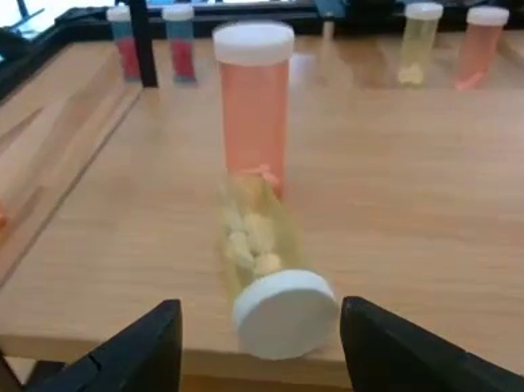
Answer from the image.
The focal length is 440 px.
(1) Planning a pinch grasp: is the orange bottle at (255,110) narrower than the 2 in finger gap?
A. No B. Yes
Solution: B
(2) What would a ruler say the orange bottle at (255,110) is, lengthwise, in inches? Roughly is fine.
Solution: 2 in
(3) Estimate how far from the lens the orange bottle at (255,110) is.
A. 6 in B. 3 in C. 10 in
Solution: A
